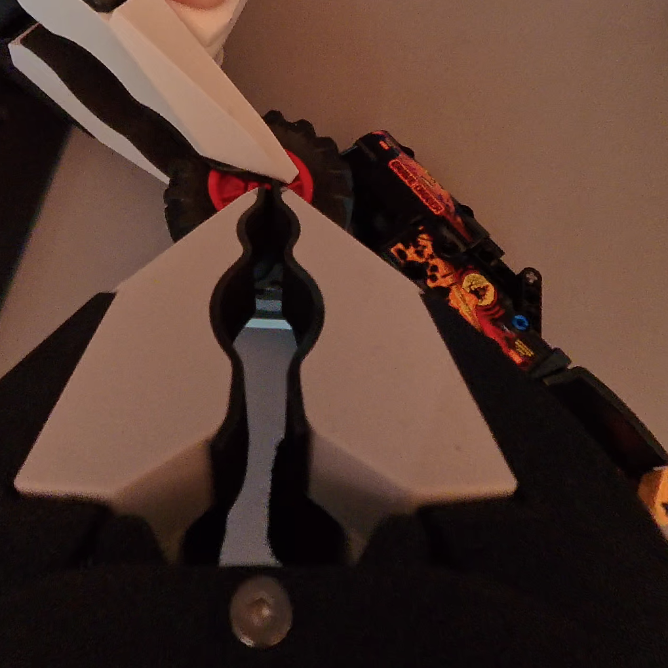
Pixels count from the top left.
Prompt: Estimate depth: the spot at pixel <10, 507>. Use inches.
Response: 2.4 in.

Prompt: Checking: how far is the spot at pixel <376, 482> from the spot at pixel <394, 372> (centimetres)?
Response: 1.8 cm.

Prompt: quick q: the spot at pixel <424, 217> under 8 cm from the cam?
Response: No.

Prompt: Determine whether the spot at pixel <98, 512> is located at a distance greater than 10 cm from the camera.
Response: No.

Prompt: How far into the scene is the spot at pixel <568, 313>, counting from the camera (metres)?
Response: 0.248 m.

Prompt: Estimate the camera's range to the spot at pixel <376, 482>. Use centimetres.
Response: 7.1 cm.

